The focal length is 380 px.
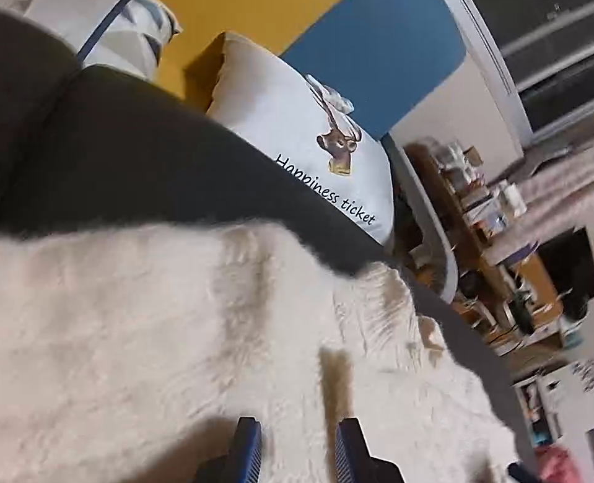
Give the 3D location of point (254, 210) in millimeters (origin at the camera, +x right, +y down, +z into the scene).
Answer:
(-25, -19, 228)

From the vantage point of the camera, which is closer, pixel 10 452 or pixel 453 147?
pixel 10 452

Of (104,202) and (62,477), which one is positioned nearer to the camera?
(62,477)

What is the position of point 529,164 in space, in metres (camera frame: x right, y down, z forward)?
(1.033, -0.404, 1.474)

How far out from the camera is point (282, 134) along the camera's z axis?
0.628 m

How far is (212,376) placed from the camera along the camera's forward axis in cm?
11.6

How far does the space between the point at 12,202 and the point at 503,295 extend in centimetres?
152.4

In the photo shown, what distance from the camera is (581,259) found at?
2009 mm

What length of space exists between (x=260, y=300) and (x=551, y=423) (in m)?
2.878

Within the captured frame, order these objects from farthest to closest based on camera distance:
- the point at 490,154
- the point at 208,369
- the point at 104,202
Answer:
1. the point at 490,154
2. the point at 104,202
3. the point at 208,369

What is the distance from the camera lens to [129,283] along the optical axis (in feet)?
0.357

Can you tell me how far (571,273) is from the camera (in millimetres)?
2074

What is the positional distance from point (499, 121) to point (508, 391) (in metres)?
1.144

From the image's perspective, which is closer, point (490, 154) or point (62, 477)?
point (62, 477)

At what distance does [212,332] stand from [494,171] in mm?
1686

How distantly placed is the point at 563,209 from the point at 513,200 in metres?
0.325

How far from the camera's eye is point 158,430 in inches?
3.59

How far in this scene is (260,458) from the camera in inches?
4.37

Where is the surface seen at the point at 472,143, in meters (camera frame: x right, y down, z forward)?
(0.685, -0.420, 1.373)

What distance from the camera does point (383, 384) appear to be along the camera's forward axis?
0.196 m

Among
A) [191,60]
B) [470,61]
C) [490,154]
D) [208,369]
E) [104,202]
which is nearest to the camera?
[208,369]

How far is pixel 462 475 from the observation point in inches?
8.66

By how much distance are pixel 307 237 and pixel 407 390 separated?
4.81 inches
